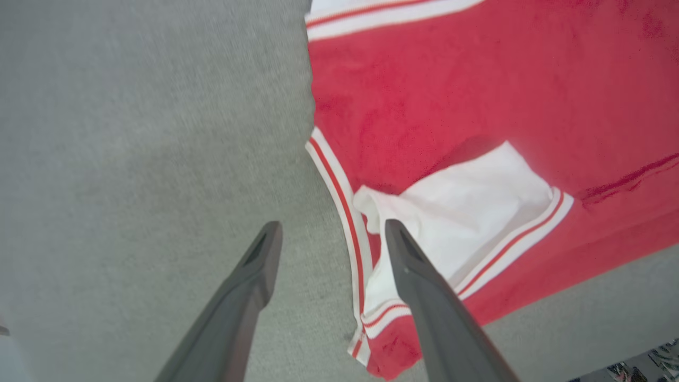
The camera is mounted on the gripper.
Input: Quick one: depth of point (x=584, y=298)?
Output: About 21.3 cm
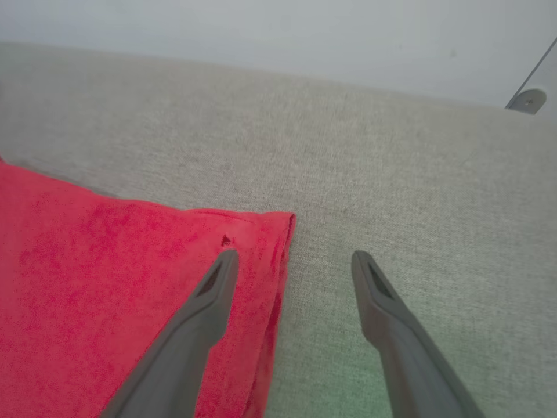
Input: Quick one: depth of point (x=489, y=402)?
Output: About 11.2 cm
